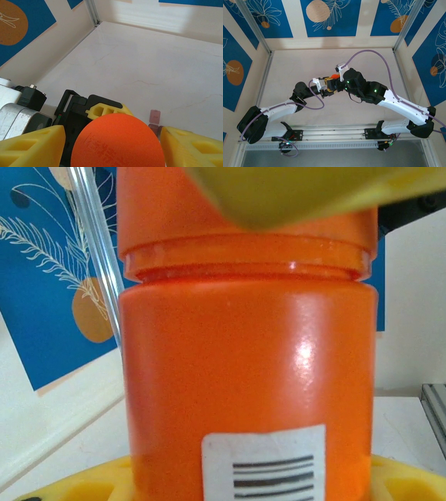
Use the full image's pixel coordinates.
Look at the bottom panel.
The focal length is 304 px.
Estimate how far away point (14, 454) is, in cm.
55.3
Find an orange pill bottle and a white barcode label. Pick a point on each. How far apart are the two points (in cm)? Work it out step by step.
Orange pill bottle: pixel (246, 367), depth ≈ 5.0 cm
White barcode label: pixel (265, 482), depth ≈ 5.3 cm
Difference in the image plane ≈ 2.1 cm
Depth difference = 5.3 − 5.0 = 0.3 cm
Distance = √(difference in the image plane² + depth difference²) = √(2.1² + 0.3²) = 2.1 cm
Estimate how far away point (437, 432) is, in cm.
50.5
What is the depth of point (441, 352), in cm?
61.8
